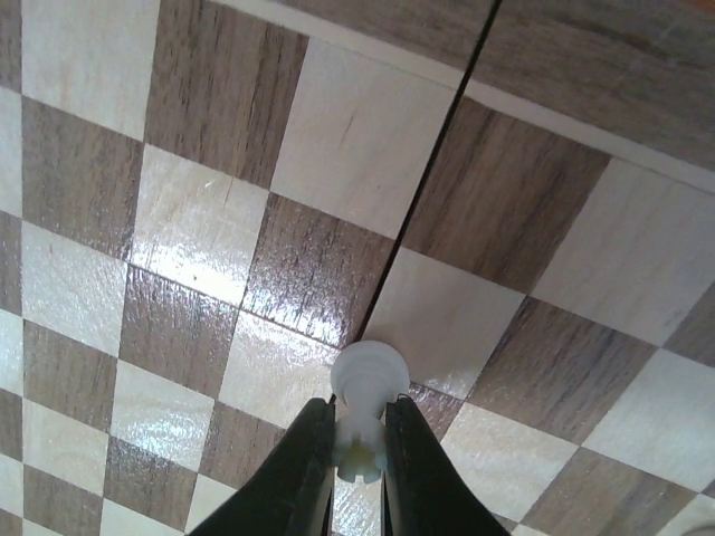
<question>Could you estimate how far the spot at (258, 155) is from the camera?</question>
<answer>Roughly 9.0 centimetres</answer>
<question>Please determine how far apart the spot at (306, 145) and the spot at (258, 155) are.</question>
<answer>Roughly 1.1 centimetres</answer>
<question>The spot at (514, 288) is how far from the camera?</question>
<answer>Roughly 9.0 centimetres</answer>
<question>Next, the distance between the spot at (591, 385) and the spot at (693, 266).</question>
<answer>Roughly 3.2 centimetres</answer>
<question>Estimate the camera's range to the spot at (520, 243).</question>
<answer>Roughly 8.7 centimetres</answer>
